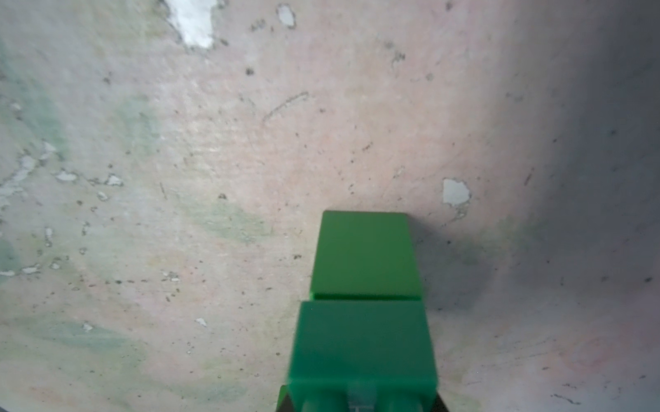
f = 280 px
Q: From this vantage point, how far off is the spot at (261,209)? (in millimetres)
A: ~109 mm.
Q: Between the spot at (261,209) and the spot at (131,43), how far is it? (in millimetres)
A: ~58 mm.
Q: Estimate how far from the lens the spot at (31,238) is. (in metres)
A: ~0.126 m.
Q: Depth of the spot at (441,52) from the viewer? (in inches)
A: ~3.1 in.
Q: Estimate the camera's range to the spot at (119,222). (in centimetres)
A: ~11.8 cm.
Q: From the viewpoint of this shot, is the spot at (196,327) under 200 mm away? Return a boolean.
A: True
